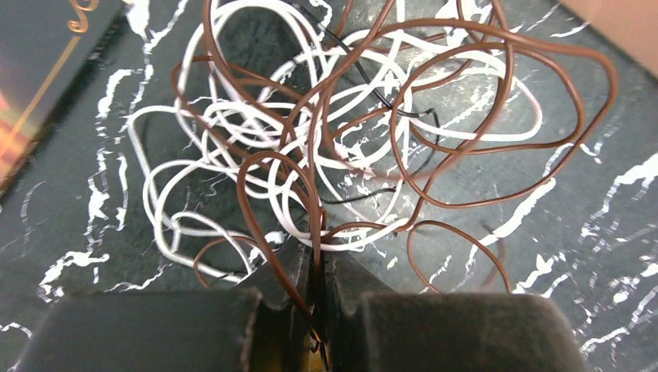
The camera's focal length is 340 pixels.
the dark booklet @ (39, 77) distance to camera ... 5.3 inches
measured depth of the spot at pixel (612, 241) ... 7.1 inches
line length the spot at pixel (403, 191) to the dark booklet @ (39, 77) ... 6.5 inches
camera-to-spot at pixel (443, 173) distance ... 6.4 inches
